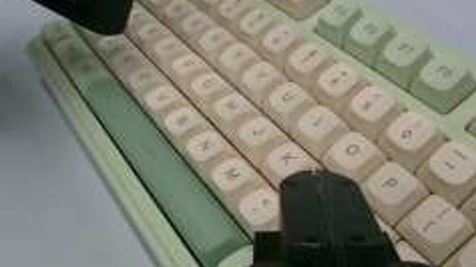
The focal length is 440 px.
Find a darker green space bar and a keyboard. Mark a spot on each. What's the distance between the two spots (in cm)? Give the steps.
Darker green space bar: at (207, 227), depth ≈ 14.9 cm
Keyboard: at (264, 81), depth ≈ 18.1 cm
Offset across the image ≈ 6.0 cm
Depth offset = 18.1 - 14.9 = 3.2 cm
Distance = √(offset across the image² + depth offset²) = √(6.0² + 3.2²) = 6.8 cm
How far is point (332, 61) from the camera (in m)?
0.18
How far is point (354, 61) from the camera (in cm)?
18.2
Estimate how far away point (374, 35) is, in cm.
17.5
